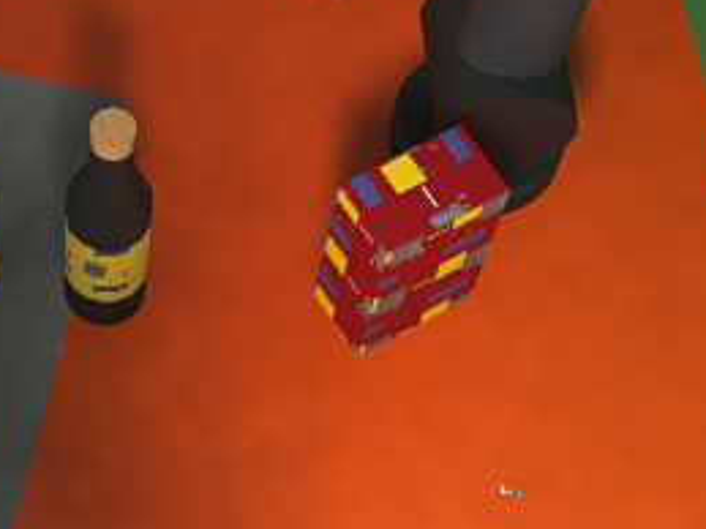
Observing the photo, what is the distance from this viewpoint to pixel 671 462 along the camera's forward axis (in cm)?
163.5

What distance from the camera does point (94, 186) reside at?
1483 millimetres

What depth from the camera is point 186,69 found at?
1.745m

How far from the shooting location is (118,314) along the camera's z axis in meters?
1.618

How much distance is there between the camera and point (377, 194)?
4.995ft
